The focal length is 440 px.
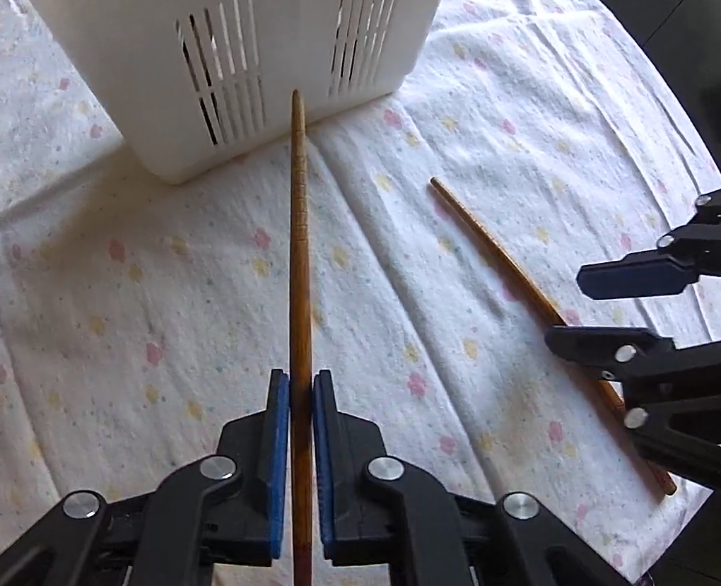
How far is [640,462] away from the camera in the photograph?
0.190m

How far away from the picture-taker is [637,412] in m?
0.109

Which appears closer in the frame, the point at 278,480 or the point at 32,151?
the point at 278,480

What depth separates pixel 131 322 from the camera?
6.60 inches

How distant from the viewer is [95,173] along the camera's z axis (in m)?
0.176

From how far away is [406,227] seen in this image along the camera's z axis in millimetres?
192

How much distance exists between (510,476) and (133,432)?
0.550 feet

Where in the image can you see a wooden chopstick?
[300, 267]

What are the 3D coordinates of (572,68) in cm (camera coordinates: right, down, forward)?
(14.3, -14.0, 23.1)

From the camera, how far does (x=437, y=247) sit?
193mm

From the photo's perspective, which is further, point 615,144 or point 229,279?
point 615,144

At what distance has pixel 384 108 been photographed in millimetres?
201

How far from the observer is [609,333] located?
143 mm

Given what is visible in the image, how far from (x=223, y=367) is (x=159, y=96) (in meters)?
0.108

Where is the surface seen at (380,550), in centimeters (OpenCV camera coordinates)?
(0.5, 4.4, 6.6)

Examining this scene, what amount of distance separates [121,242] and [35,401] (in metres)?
0.087

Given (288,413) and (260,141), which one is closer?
(288,413)

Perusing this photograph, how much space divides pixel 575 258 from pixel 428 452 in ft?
0.391
